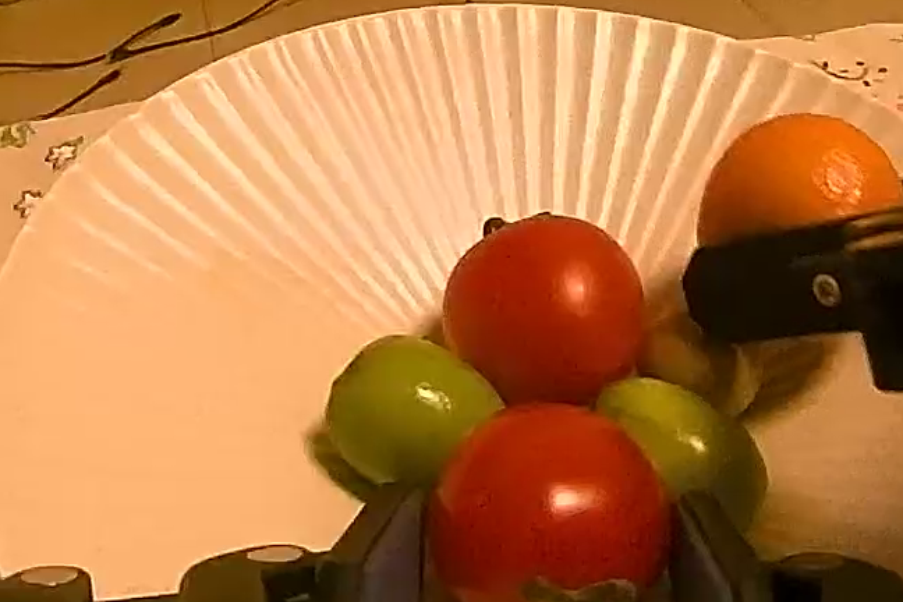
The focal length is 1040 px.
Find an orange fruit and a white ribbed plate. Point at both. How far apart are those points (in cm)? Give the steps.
Orange fruit: pixel (797, 167), depth: about 18.4 cm
White ribbed plate: pixel (279, 211), depth: about 21.6 cm
Difference in the image plane: about 10.2 cm
Depth difference = 21.6 - 18.4 = 3.2 cm
Total distance = sqrt(difference in the image plane^2 + depth difference^2) = sqrt(10.2^2 + 3.2^2) = 10.7 cm
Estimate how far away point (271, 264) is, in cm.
20.9
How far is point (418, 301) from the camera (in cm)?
22.2
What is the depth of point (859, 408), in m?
0.201
